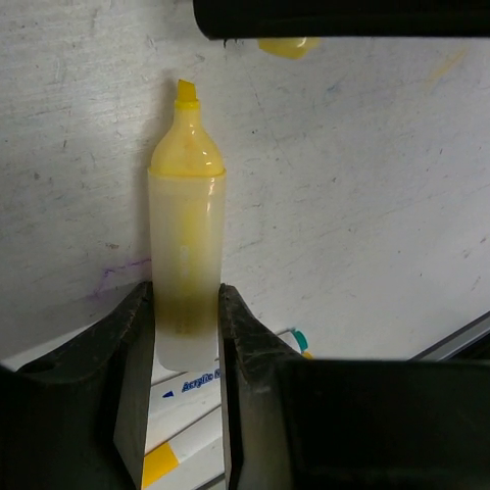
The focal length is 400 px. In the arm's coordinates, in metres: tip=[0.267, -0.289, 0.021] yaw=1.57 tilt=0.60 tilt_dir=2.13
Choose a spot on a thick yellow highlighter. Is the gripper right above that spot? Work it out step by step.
Thick yellow highlighter: pixel (186, 170)
Spot straight below the gripper: (188, 293)
Gap right in the picture ~ -0.002 m
Gap up in the picture ~ 0.051 m
Picture right, in the arm's axes = (cos(yaw), sin(yaw)) = (cos(1.57), sin(1.57)) = (0.001, 1.000)
Picture up, in the arm's axes = (-sin(yaw), cos(yaw)) = (-1.000, 0.001)
Move = gap right * picture right + gap up * picture up = -0.002 * (0.001, 1.000) + 0.051 * (-1.000, 0.001) = (-0.051, -0.002) m
Target = tip + move = (0.267, -0.289) + (-0.051, -0.002) = (0.216, -0.291) m
Distance to move = sqrt((-0.051)**2 + (-0.002)**2) = 0.051 m
Lined up (within 0.02 m)? 0.051 >= 0.02, so no
